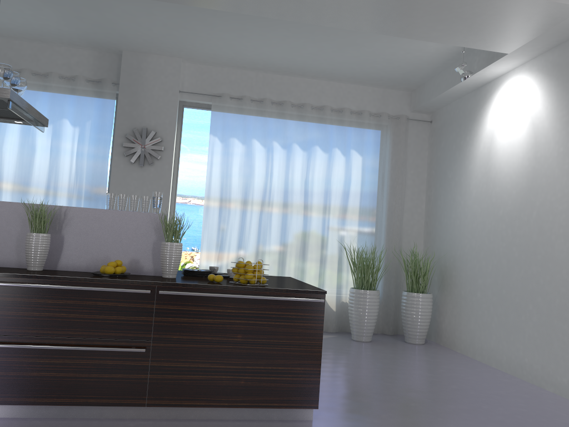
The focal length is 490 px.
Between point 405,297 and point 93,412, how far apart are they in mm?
4313

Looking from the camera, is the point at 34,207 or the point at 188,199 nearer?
the point at 34,207

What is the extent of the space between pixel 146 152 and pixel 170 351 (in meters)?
3.79

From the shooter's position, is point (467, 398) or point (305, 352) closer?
point (305, 352)

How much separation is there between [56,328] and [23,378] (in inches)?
13.1

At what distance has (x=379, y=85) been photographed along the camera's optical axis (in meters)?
7.01

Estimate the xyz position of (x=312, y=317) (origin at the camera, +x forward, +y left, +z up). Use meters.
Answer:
(3.22, -0.18, -0.68)

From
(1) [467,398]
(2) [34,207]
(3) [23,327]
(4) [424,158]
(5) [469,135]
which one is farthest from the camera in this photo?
(4) [424,158]

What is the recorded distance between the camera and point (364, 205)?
6.92 meters

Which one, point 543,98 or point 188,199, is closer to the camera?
point 543,98

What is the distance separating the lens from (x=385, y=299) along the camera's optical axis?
22.7 ft

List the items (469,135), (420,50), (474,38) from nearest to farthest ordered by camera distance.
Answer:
(474,38) → (420,50) → (469,135)

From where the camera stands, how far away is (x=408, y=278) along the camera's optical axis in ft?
21.0

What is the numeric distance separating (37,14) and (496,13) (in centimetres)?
475

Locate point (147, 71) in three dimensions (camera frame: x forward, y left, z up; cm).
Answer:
(641, 178, 185)

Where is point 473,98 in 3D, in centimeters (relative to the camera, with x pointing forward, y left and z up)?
(608, -233, 142)

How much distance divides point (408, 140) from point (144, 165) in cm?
371

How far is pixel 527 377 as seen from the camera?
472 cm

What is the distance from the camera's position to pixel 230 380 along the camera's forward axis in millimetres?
3109

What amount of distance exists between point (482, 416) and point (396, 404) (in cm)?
61

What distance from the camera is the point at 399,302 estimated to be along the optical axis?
273 inches

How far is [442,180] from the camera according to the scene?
6.71 meters

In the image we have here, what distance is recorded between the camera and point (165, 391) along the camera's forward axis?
304 cm
